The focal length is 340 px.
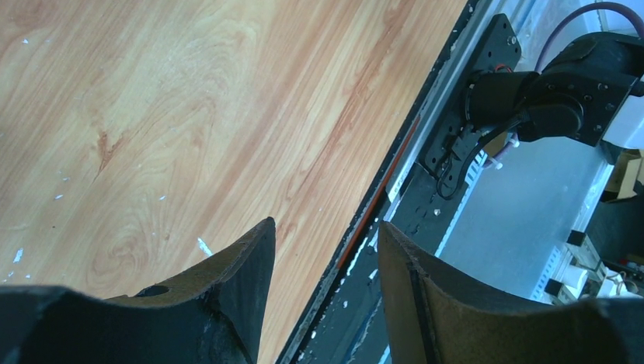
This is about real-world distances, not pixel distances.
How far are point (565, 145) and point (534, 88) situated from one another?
13.88 inches

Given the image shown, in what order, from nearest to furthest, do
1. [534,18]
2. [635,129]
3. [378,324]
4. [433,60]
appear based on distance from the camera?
[635,129] → [433,60] → [378,324] → [534,18]

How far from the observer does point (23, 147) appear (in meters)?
0.181

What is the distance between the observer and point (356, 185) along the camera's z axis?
31.7cm

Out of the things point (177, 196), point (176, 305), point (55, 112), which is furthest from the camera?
point (177, 196)

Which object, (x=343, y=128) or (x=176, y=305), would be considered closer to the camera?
(x=176, y=305)

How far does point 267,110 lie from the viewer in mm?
253

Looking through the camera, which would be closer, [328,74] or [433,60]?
[328,74]

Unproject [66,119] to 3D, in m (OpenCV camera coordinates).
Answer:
(-0.142, -0.035, 0.188)

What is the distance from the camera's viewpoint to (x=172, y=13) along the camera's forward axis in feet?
0.675

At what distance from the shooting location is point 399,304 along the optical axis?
100mm

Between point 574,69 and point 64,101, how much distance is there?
359 mm

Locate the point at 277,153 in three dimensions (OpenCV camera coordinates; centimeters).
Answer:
(-3.5, -2.2, 26.4)

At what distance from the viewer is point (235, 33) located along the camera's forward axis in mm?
228

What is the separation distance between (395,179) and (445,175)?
0.224 feet

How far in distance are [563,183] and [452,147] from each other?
1.196 feet

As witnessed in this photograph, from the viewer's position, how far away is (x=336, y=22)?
0.269m

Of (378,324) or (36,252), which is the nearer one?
(36,252)

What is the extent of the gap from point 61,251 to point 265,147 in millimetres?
143

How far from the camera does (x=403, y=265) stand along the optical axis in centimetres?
9.6

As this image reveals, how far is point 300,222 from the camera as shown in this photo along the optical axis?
290 millimetres

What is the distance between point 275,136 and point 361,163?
0.303 ft

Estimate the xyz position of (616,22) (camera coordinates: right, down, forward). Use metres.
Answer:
(0.472, -0.255, 0.527)
